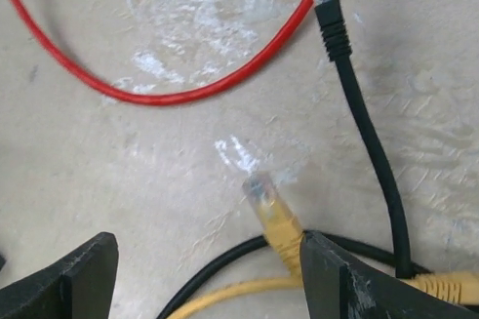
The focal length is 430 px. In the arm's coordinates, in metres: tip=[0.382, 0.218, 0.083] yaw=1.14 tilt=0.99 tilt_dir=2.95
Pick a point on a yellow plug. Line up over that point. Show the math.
Yellow plug: at (281, 224)
Going straight down, the gripper lands at: (255, 266)
Gap right in the image ≈ 0.022 m
Gap up in the image ≈ 0.018 m
Image right, in the arm's axes = (cos(yaw), sin(yaw)) = (cos(1.14), sin(1.14)) = (0.418, 0.909)
Image up, in the arm's axes = (-sin(yaw), cos(yaw)) = (-0.909, 0.418)
Move = gap right × image right + gap up × image up = 0.022 × (0.418, 0.909) + 0.018 × (-0.909, 0.418) = (-0.007, 0.028) m
New position = tip + move = (0.382, 0.218) + (-0.007, 0.028) = (0.375, 0.246) m
Distance to move = √((-0.007)² + 0.028²) = 0.029 m
Lined up to begin with (within 0.02 m)? 0.029 ≥ 0.02, so no
